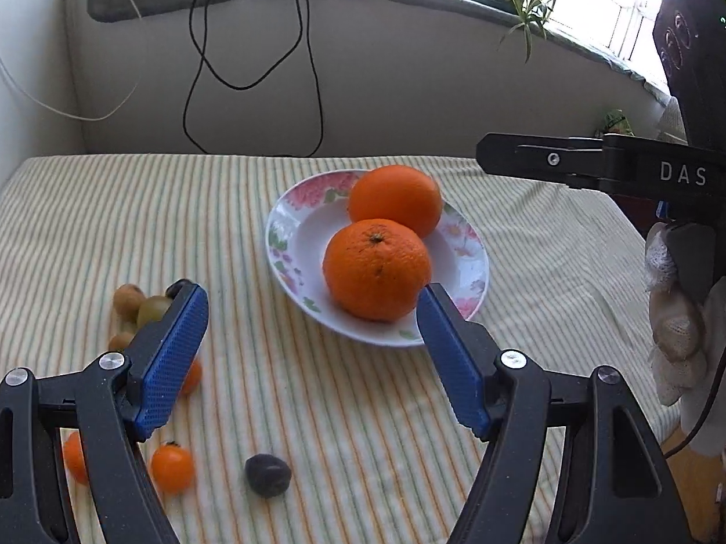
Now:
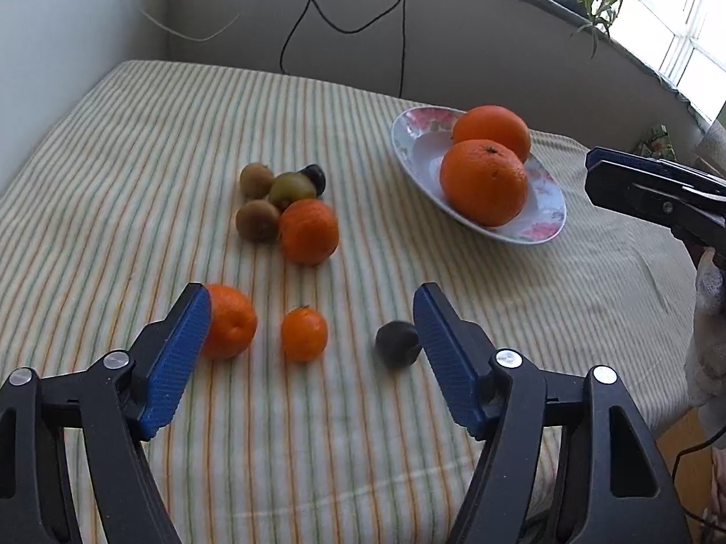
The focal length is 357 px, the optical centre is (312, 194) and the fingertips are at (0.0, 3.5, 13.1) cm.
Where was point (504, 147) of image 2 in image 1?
[398, 225]
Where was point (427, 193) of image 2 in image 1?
[298, 302]
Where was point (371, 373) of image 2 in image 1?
[244, 500]
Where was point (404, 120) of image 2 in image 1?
[283, 205]
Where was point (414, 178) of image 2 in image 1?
[284, 284]
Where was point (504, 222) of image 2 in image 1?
[400, 316]
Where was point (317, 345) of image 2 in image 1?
[186, 479]
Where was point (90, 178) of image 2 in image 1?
out of view
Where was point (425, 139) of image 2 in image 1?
[315, 217]
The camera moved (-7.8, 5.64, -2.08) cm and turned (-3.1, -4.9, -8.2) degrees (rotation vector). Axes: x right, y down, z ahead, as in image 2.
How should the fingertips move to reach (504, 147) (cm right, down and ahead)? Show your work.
In image 1: (398, 225)
Lens distortion: too large to triangulate
Depth ≈ 25.2 cm
Right of the camera ≈ 15.2 cm
Down from the camera ≈ -3.8 cm
Offset = (right, down, depth) − fingertips = (15.2, -3.8, 25.2) − (0.0, 3.5, 13.1) = (15.2, -7.3, 12.1) cm
Between the fingers? no
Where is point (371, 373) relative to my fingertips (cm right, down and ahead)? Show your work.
In image 1: (244, 500)
Lens distortion: too large to triangulate
Depth ≈ 16.9 cm
Right of the camera ≈ 3.1 cm
Down from the camera ≈ 9.4 cm
Offset = (right, down, depth) − fingertips = (3.1, 9.4, 16.9) − (0.0, 3.5, 13.1) = (3.1, 5.9, 3.8) cm
Between the fingers? no
